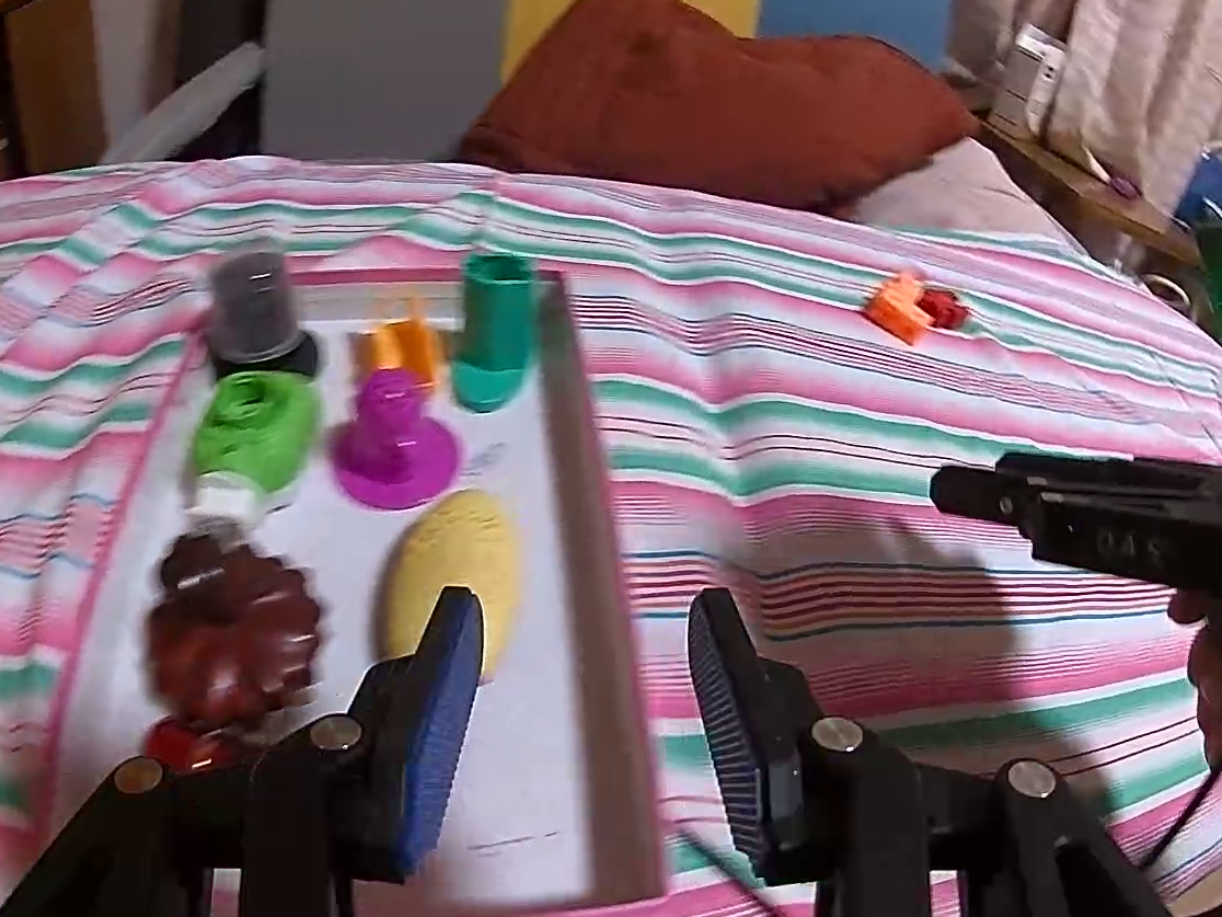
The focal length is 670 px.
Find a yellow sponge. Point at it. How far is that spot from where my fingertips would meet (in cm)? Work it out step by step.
Where the fingertips would meet: at (583, 600), depth ≈ 13.1 cm
Yellow sponge: at (468, 541), depth ≈ 22.1 cm
Ahead = object depth − fingertip depth = 22.1 − 13.1 = 9.0 cm
Right of the fingertips ≈ -3.9 cm
Down from the fingertips ≈ 0.4 cm
Total distance = √(ahead² + right² + down²) = √(9.0² + (-3.9)² + 0.4²) = 9.8 cm
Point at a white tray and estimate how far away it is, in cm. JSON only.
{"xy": [553, 824], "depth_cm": 17.9}
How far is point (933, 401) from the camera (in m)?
0.379
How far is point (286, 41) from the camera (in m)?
0.836
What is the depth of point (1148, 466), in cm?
19.0
